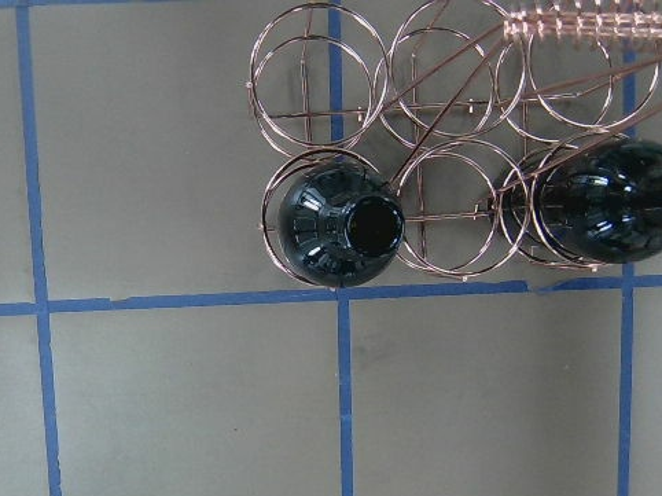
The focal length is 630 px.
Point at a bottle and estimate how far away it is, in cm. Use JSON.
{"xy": [339, 216], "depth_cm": 27.0}
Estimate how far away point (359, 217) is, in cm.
26.4
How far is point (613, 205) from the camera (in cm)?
35.1
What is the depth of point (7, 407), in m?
0.522
